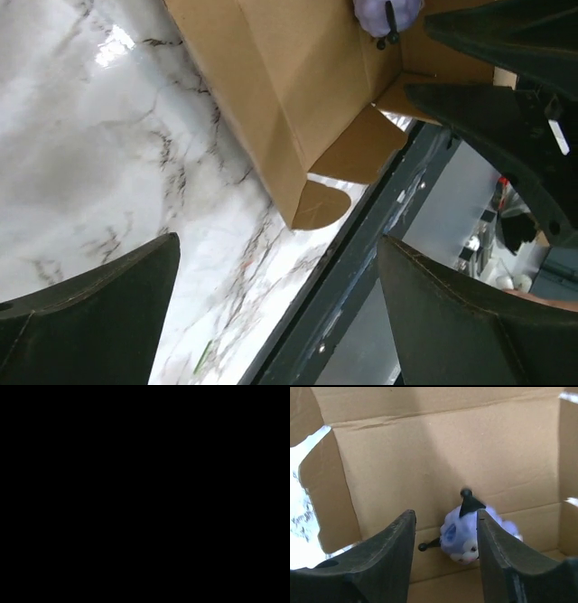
What distance separates the point at <445, 430> from the purple toy @ <470, 532>? Measure in m. approximately 0.077 meters
What's the length of the vector from the point at <304, 411> to the point at <512, 408>? Measure in m. approximately 0.145 meters
Would you say the point at <494, 548> is behind the purple toy @ <470, 532>, depth-wise, from the camera's view? nope
Estimate how far from the lens the point at <350, 472> is. Measure in m. approximately 0.194 meters
